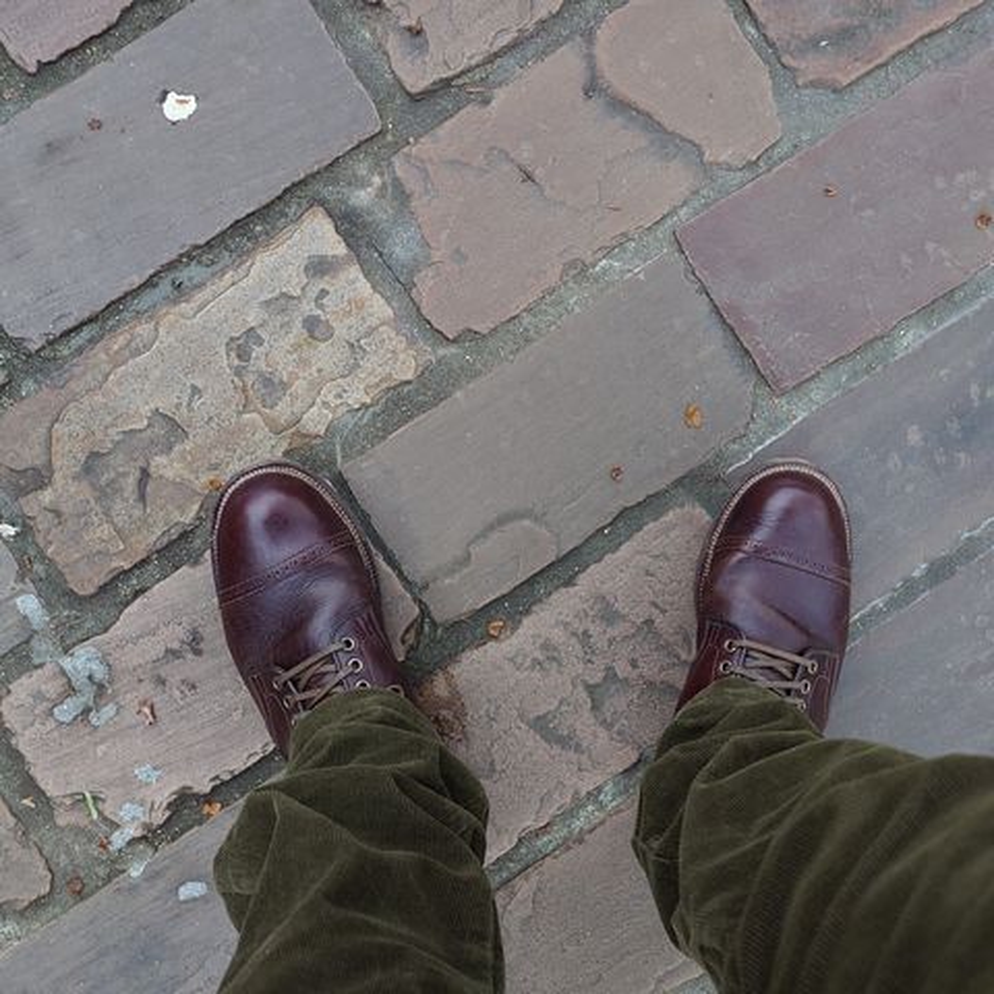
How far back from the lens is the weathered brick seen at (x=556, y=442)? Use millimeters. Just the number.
1032
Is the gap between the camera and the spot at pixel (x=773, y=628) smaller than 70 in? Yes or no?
yes
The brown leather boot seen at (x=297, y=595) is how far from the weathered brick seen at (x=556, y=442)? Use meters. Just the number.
0.19
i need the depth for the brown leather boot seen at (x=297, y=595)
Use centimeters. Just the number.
104
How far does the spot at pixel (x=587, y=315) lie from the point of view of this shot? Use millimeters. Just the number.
1030
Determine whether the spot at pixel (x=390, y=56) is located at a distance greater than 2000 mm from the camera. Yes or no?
no
